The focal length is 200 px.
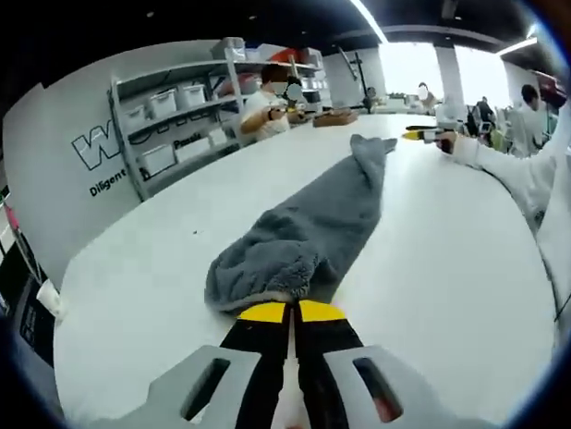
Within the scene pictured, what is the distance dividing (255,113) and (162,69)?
131.3 centimetres

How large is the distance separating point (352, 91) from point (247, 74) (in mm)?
3653

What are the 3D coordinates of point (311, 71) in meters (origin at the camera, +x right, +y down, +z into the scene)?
(0.648, -3.614, 3.975)

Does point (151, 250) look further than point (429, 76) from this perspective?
No

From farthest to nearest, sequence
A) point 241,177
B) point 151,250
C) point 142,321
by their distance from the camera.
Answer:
point 241,177 → point 151,250 → point 142,321

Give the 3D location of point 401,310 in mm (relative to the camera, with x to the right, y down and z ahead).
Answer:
(105, 87, 139)

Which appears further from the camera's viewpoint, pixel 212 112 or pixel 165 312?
pixel 212 112

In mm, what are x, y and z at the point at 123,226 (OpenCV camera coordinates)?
(-589, 46, 529)

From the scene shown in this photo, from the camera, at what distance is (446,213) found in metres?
0.224

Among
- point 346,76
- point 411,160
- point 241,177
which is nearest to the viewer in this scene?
point 411,160

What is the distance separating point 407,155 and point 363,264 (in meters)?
0.427

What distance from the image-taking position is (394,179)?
1.159ft

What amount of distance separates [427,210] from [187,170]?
105.36 inches

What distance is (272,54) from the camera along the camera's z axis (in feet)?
10.959

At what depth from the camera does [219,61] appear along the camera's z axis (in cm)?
183.9

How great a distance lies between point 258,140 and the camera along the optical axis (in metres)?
1.620

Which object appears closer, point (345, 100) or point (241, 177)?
point (241, 177)

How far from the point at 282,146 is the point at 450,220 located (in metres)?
0.792

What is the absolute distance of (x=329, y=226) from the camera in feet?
0.825

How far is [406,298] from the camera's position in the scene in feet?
0.483

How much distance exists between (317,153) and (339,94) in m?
5.915

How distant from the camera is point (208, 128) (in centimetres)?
254.3

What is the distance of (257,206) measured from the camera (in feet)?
1.272
